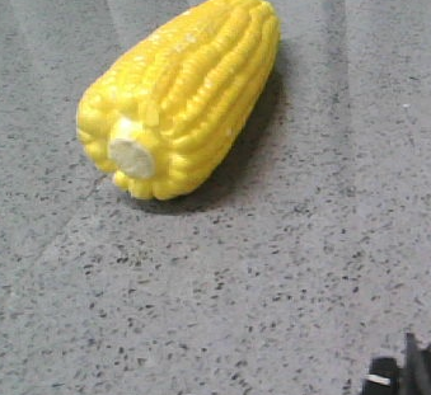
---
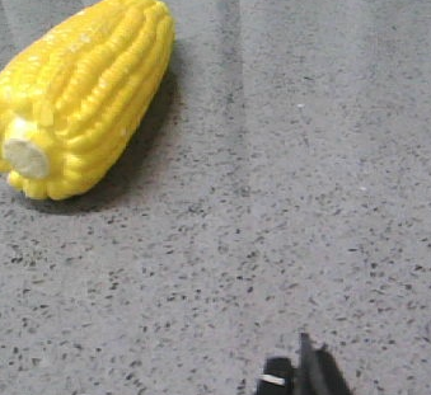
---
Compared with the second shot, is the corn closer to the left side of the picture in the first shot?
No
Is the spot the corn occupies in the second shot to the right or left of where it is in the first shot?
Left
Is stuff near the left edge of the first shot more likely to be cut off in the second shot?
Yes
